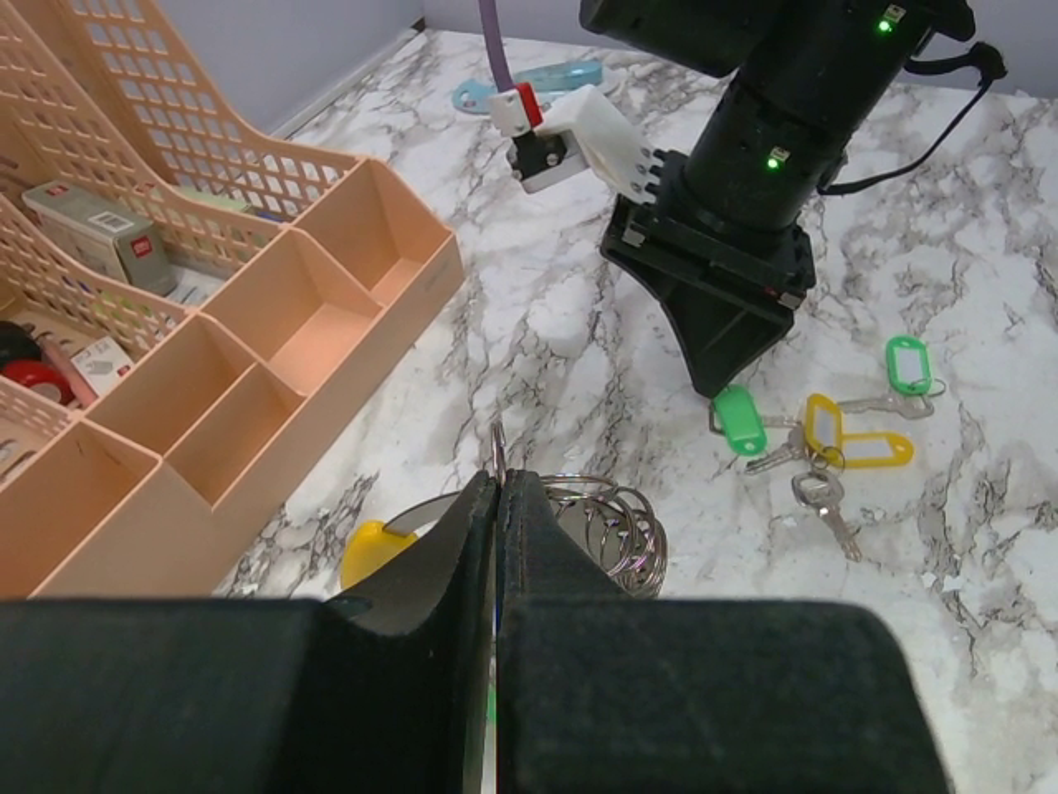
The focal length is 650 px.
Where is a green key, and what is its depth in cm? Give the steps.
Position in the image: (905, 354)
Edges: (888, 365), (929, 365)
Size in pixels = 929 - 888 = 41 px
Real size ≈ 2.4 cm
Depth = focal length * real size / size in pixels = 650 * 2.4 / 41 = 38.0 cm
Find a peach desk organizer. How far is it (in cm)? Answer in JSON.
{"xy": [144, 492], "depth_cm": 29.1}
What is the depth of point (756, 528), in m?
0.338
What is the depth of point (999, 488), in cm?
33.7
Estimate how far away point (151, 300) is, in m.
0.372
